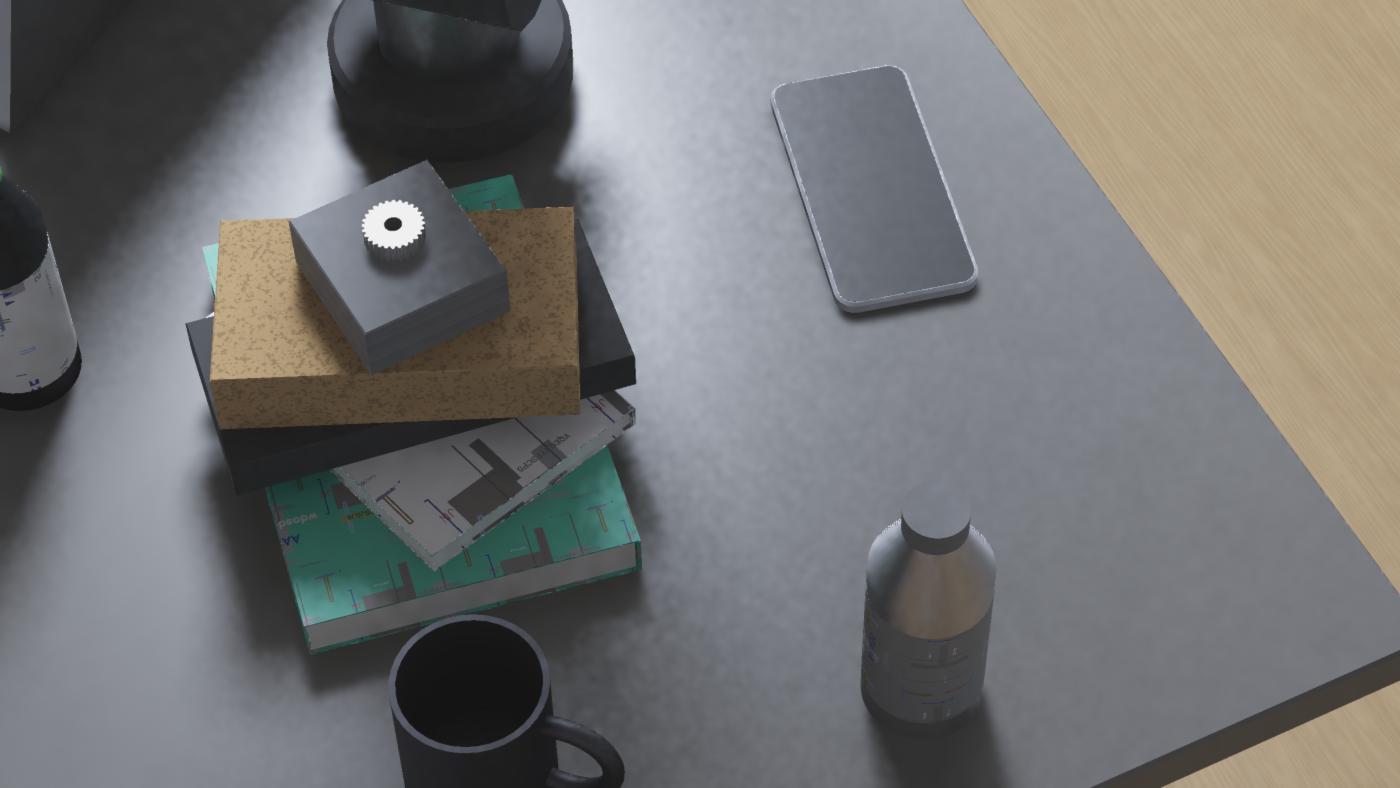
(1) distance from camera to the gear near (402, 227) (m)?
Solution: 1.46 m
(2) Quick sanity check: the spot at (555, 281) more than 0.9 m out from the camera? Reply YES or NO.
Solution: YES
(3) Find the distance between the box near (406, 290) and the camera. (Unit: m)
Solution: 1.45 m
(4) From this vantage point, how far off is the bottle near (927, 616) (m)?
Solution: 1.38 m
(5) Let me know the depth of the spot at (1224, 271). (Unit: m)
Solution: 2.77 m
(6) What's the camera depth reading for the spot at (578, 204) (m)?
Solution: 1.66 m
